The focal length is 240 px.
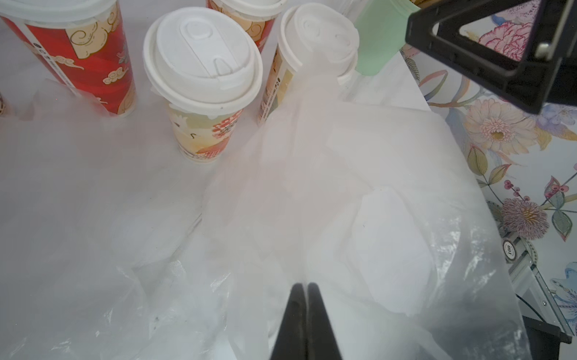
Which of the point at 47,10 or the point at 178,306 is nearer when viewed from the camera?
the point at 47,10

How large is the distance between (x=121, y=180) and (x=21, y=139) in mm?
103

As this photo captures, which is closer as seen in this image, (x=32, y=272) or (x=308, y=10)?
(x=308, y=10)

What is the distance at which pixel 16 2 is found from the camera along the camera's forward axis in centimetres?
16.0

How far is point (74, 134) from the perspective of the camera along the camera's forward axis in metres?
0.30

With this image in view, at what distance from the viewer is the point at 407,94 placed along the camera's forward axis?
0.52m

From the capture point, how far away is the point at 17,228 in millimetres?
267

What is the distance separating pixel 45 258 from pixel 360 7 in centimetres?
67.9

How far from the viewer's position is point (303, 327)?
75 millimetres

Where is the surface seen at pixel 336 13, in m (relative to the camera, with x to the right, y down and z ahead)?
(0.050, -0.161, 0.238)

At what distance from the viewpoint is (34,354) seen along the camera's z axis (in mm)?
251

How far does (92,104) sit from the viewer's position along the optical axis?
28.1cm

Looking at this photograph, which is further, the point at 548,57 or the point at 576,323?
the point at 576,323

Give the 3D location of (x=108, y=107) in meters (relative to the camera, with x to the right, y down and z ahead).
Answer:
(-0.205, -0.079, 0.292)

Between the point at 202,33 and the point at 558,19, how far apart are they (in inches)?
8.21

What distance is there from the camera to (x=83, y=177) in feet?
0.97

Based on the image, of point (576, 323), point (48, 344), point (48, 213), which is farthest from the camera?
point (576, 323)

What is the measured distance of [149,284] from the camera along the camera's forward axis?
0.29 meters

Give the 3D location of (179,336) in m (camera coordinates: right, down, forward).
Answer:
(-0.116, 0.157, 0.288)

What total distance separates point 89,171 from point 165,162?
7.6cm

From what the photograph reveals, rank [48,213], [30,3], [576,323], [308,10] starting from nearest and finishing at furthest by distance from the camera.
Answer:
[30,3], [308,10], [48,213], [576,323]

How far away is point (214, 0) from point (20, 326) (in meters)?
0.33

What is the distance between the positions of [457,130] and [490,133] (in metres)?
0.07
